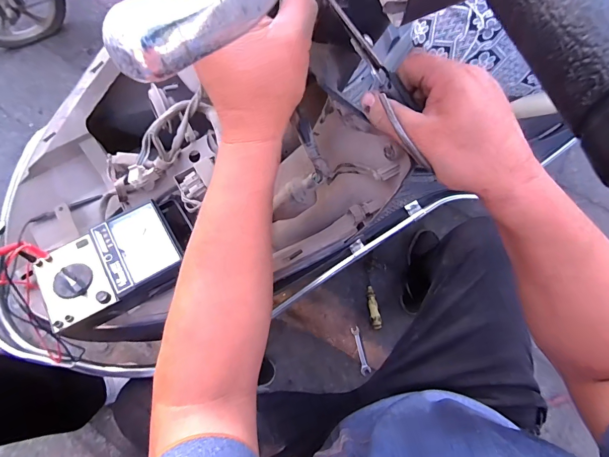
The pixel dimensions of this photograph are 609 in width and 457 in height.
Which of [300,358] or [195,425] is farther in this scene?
[300,358]

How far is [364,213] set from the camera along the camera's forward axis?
36.8cm

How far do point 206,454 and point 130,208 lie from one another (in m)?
0.36

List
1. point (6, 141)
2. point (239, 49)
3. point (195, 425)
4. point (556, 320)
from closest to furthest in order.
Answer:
point (239, 49)
point (195, 425)
point (556, 320)
point (6, 141)

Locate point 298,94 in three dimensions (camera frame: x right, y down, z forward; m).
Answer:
(-0.005, -0.105, 0.271)

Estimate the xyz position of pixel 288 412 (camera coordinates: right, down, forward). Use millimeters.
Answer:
(-27, 300, 566)

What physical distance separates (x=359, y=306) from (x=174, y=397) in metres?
0.86

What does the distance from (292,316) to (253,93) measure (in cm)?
90.9

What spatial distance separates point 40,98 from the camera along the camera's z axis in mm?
1349

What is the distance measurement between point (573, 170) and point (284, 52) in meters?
1.40

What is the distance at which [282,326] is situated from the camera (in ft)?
3.41

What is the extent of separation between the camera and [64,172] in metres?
0.54

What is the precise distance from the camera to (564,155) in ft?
4.12

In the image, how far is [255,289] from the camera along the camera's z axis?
0.30m

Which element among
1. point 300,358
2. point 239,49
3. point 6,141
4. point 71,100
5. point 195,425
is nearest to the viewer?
point 239,49

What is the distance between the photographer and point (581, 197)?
126.2 centimetres

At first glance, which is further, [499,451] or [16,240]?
[16,240]

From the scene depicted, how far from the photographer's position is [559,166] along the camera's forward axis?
1261mm

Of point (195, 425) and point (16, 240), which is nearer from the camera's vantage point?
point (195, 425)

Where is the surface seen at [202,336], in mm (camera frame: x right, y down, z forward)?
(-84, 88, 284)

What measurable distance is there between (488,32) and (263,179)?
0.53m

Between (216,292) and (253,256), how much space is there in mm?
43

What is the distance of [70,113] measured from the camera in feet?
1.66
